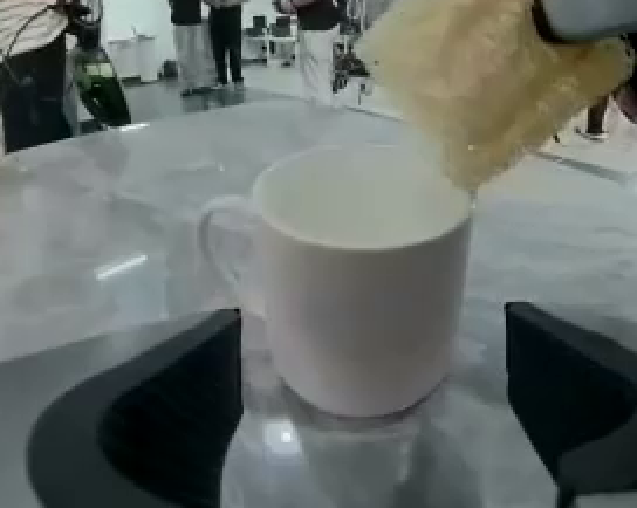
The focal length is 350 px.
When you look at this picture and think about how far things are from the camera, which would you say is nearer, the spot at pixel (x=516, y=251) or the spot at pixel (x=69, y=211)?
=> spot at pixel (x=516, y=251)
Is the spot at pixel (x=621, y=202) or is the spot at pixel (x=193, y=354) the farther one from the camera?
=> spot at pixel (x=621, y=202)
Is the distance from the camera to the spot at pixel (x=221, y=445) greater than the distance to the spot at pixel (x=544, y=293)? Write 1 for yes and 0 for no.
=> 0
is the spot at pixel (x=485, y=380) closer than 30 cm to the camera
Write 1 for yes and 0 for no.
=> 1
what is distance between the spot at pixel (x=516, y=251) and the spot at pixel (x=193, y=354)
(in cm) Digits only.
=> 22.6
